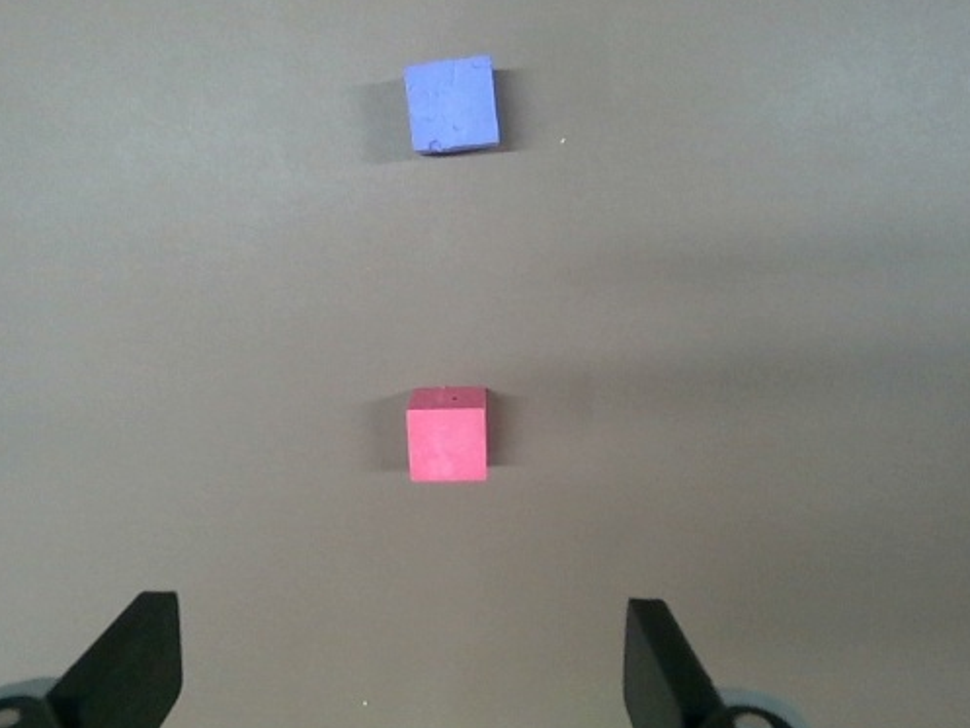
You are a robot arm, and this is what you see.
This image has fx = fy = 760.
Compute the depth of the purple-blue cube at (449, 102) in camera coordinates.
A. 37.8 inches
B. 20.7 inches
B.
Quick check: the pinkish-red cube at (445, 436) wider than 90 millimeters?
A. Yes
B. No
B.
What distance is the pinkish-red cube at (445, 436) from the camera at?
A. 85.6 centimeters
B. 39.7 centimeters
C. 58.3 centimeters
C.
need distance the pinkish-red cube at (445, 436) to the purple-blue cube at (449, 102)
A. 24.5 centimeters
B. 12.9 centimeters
A.
